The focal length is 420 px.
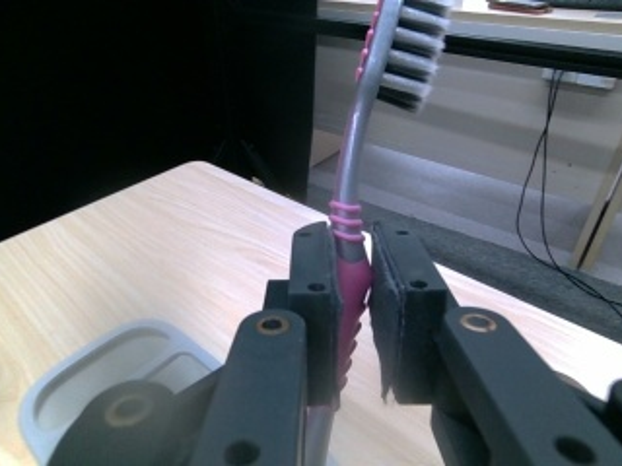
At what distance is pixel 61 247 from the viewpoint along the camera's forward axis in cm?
48.3

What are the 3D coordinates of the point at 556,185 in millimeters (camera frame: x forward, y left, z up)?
(1291, -759, 147)

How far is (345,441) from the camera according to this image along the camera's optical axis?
0.286 metres

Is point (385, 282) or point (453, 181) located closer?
point (385, 282)

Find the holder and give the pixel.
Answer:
(86, 389)

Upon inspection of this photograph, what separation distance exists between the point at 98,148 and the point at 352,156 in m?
1.046

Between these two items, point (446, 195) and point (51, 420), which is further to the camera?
point (446, 195)

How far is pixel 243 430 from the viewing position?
0.050m

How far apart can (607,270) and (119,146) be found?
152.6cm

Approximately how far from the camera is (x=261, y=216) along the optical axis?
52.0 centimetres

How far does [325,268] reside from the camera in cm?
8.3

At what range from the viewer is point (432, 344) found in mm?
78

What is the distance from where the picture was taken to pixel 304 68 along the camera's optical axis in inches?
50.07

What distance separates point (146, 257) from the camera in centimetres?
46.3

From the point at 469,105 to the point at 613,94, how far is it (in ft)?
1.250

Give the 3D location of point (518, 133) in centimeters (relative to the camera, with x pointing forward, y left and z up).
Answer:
(127.8, -63.2, 30.6)

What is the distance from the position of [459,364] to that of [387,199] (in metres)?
1.844

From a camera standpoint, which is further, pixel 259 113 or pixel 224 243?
pixel 259 113
